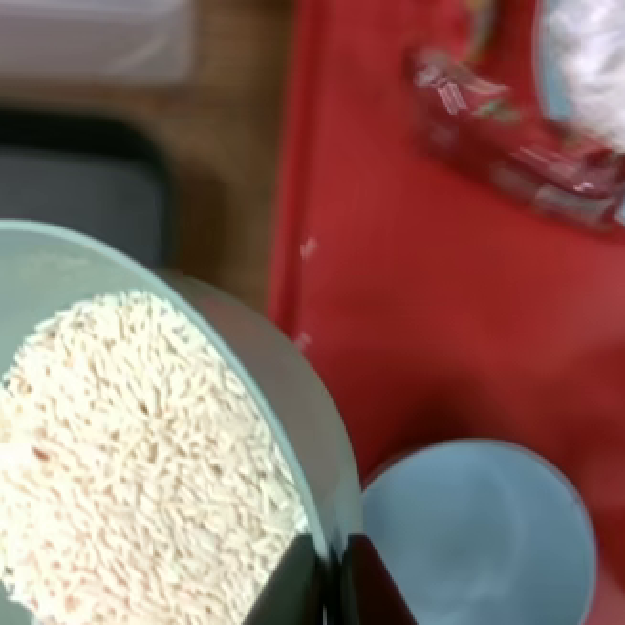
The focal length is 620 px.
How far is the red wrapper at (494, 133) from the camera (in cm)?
26.8
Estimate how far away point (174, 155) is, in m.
0.285
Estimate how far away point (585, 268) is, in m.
0.313
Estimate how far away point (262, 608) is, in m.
0.069
